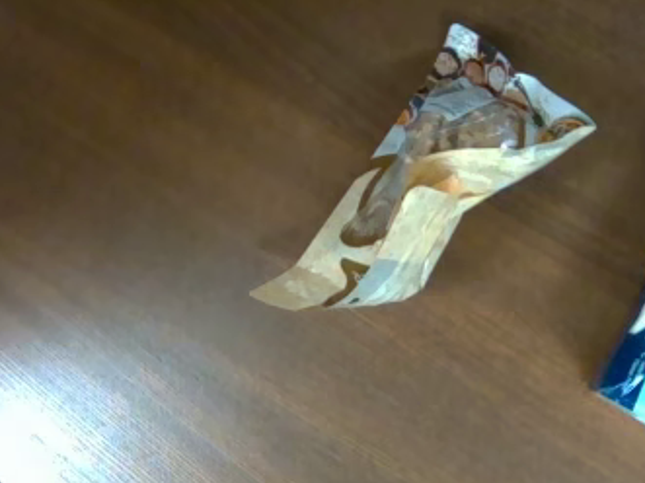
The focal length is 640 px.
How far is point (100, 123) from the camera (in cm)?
46.4
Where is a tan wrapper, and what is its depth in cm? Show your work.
Pixel: (322, 279)
Endpoints: (352, 304), (525, 74)
Span in pixels = √((525 - 352)² + (304 - 74)²) = 288 px
True span ≈ 16.6 cm
Distance = focal length · true span / span in pixels = 640 · 16.6 / 288 = 36.9 cm
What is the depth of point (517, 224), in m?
0.409
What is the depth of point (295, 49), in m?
0.444
